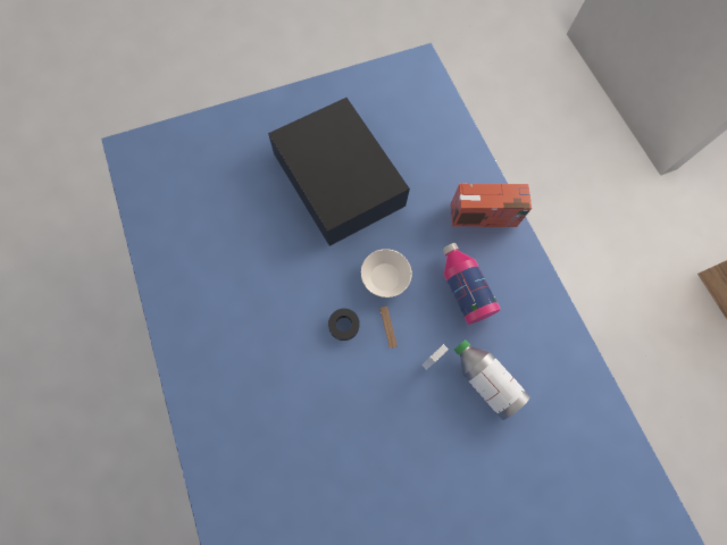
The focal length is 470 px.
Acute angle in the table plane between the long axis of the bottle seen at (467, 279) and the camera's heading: 26 deg
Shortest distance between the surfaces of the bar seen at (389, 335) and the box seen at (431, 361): 2.3 inches
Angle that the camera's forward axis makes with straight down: 19 deg
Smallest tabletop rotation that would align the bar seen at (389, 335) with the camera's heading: 17 deg
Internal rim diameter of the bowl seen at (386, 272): 3.9 inches
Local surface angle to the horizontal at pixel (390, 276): 0 deg
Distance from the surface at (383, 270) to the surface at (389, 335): 5.3 inches
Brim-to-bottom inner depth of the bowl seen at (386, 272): 1.1 inches
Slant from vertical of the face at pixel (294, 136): 90 deg
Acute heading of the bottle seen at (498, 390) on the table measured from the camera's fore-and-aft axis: 44 deg
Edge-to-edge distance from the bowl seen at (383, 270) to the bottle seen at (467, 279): 2.5 inches
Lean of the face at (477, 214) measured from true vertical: 1 deg
